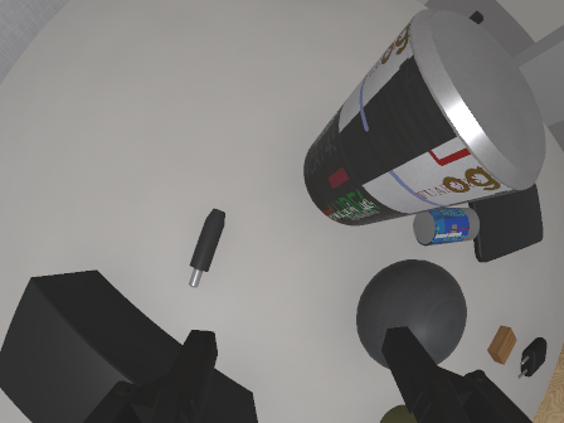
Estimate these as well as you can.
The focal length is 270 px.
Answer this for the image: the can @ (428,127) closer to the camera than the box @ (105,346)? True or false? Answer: true
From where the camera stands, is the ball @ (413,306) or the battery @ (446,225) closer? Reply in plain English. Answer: Checking the ball @ (413,306) against the battery @ (446,225), the one with less depth is the ball.
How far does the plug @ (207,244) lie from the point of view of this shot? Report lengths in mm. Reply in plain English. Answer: From the viewpoint of this photo, the plug @ (207,244) is 141 mm away.
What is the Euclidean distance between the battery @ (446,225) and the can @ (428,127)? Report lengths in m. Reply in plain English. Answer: The actual distance between the battery @ (446,225) and the can @ (428,127) is close to 0.124 m.
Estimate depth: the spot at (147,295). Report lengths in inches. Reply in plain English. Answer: Seen from the camera, the spot at (147,295) lies at a depth of 5.5 in.
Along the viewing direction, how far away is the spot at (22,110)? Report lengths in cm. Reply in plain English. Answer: Measured from the camera, the spot at (22,110) is 13.8 cm away.
